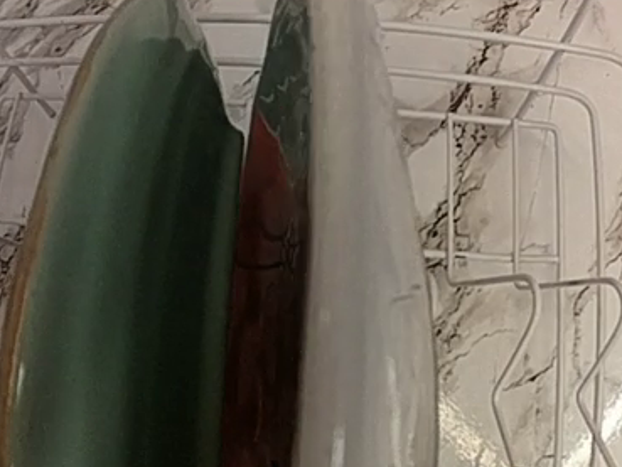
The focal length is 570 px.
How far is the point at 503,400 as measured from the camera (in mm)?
238

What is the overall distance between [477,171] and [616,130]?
8.0 centimetres

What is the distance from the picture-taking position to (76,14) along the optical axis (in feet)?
0.95

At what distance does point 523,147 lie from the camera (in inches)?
10.17

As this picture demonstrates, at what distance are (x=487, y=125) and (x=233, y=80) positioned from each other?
127 mm

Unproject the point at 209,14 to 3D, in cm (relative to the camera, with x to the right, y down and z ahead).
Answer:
(-5.5, -11.3, 28.0)

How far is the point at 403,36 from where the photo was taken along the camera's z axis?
0.27 metres

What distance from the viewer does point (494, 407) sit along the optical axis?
9.36 inches

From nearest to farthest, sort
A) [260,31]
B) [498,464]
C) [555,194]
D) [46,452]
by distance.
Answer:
[46,452]
[498,464]
[555,194]
[260,31]

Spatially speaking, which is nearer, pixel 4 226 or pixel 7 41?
pixel 4 226

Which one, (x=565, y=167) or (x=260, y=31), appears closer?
(x=565, y=167)

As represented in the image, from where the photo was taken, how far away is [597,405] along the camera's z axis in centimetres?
23.4

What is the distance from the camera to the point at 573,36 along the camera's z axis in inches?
10.54

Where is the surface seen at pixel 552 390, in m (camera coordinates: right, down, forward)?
(0.108, 0.073, 0.237)

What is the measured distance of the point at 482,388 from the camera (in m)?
0.24

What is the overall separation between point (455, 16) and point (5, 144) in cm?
24.9

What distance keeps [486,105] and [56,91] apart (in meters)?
0.22
